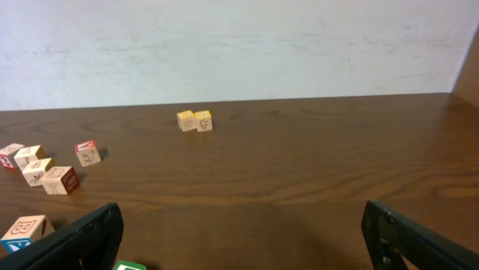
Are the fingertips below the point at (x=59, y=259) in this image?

no

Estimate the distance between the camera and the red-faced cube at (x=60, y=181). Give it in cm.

34

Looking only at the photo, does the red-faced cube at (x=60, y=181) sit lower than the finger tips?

no

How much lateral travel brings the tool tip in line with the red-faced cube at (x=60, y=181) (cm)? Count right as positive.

-25

